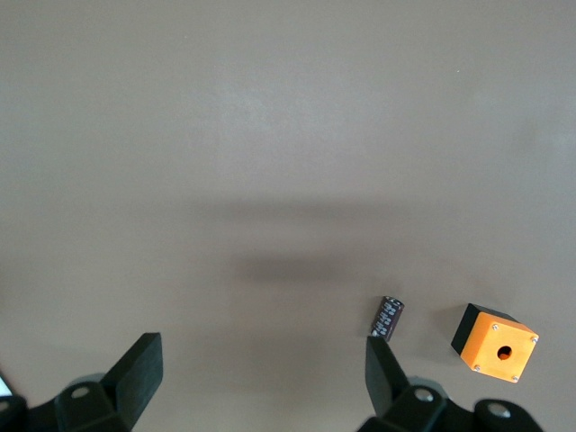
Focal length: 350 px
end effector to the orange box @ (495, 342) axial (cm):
29.7
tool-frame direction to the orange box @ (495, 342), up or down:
down
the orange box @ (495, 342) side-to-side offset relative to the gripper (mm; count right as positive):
298
